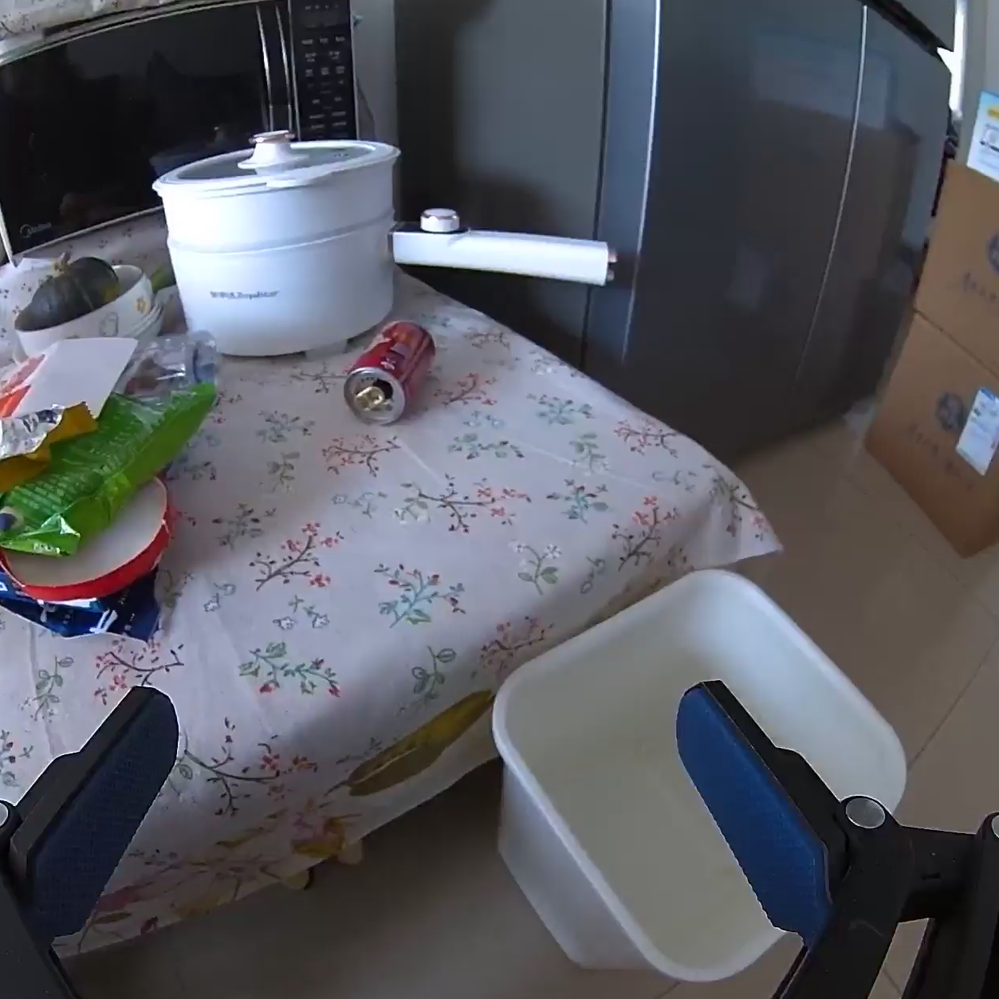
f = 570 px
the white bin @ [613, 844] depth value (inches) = 15.1
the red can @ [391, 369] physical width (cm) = 4.9
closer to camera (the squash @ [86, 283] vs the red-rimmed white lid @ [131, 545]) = red-rimmed white lid
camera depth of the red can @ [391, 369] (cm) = 40.3
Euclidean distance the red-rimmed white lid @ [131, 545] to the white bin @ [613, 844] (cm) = 41.6
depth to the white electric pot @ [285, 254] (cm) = 43.0
